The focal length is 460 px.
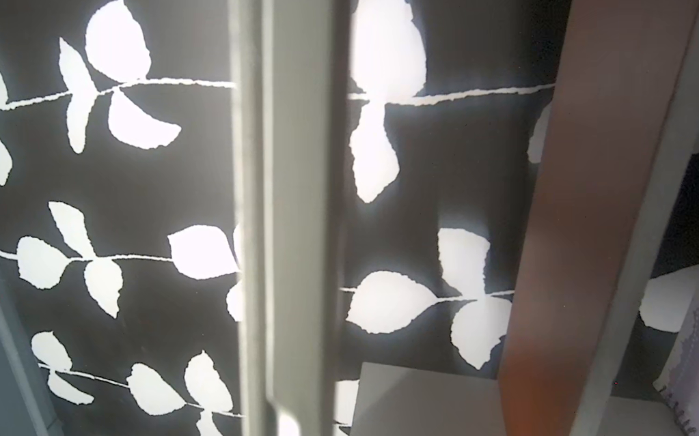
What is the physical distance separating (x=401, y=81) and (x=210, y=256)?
0.29 meters

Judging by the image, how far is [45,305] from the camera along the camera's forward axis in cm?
63.5

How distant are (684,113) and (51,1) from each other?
542 millimetres

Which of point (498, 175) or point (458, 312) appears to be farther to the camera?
point (458, 312)

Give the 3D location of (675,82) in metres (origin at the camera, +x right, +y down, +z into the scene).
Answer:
(0.104, -0.040, 0.170)

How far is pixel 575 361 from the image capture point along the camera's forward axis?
0.767 feet

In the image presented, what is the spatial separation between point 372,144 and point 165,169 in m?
0.24

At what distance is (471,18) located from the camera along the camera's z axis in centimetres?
41.6

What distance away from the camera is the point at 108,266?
22.96 inches

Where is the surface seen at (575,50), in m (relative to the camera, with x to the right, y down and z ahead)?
(0.122, -0.086, 0.283)

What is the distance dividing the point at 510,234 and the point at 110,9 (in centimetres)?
45.5

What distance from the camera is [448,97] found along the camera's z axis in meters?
0.44

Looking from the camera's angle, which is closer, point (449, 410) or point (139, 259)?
point (449, 410)

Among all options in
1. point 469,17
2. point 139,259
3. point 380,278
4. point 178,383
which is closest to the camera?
point 469,17

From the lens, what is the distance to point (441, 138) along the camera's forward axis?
0.46 meters

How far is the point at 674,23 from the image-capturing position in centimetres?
17.5

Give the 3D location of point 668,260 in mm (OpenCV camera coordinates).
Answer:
(289, 39, 471)

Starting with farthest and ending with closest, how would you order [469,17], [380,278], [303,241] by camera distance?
[380,278] → [469,17] → [303,241]

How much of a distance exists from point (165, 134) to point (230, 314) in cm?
22.7

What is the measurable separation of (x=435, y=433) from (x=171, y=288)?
38.5 centimetres

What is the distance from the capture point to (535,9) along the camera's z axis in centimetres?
40.9

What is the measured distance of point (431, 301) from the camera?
0.52 m

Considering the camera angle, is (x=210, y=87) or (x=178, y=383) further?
(x=178, y=383)
